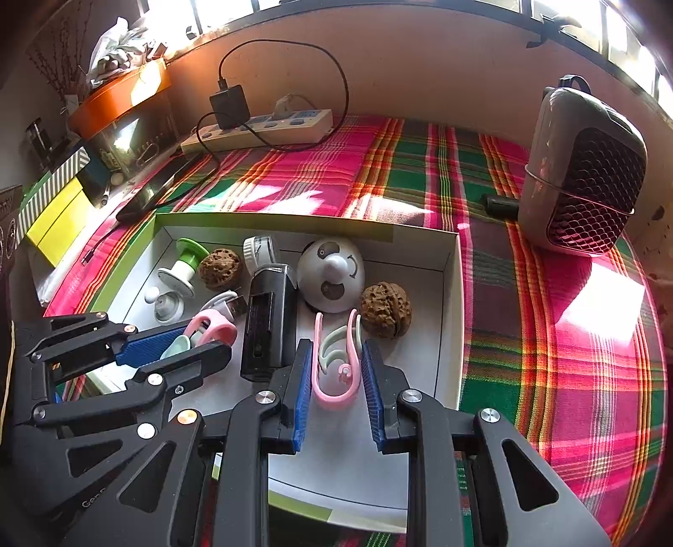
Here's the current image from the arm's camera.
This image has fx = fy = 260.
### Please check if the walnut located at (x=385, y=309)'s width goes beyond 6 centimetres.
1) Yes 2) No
2

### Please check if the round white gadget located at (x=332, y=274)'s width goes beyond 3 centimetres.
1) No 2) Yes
2

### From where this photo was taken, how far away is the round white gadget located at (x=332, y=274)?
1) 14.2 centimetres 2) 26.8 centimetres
1

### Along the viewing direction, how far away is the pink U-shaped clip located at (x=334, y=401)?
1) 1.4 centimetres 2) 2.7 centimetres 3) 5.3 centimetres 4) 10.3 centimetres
4

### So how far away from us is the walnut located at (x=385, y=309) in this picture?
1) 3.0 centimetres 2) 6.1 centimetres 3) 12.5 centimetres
3

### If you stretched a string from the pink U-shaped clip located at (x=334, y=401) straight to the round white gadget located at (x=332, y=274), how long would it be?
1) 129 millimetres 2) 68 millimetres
2

